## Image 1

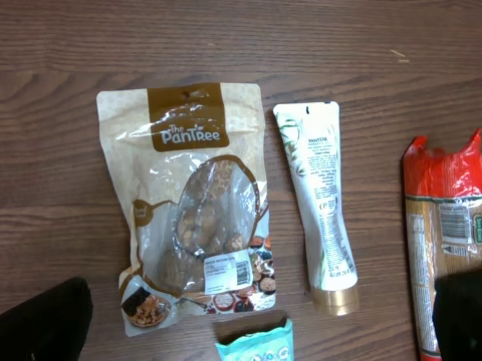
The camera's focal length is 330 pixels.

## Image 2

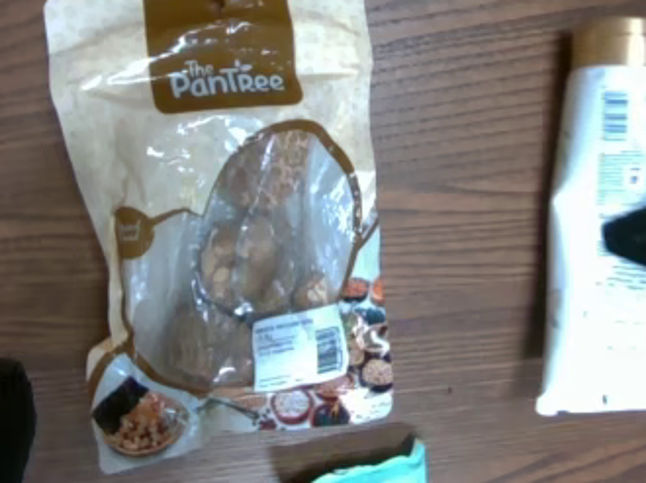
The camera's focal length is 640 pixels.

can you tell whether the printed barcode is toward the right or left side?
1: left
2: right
2
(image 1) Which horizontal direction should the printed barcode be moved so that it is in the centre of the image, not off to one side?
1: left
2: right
1
